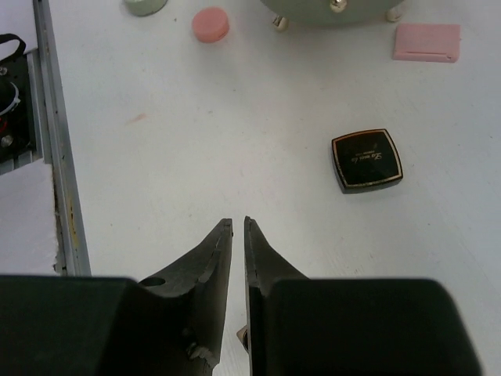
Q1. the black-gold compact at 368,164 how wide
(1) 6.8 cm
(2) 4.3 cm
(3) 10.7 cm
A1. 1

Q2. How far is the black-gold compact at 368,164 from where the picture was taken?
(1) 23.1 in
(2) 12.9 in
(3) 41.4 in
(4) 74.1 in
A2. 2

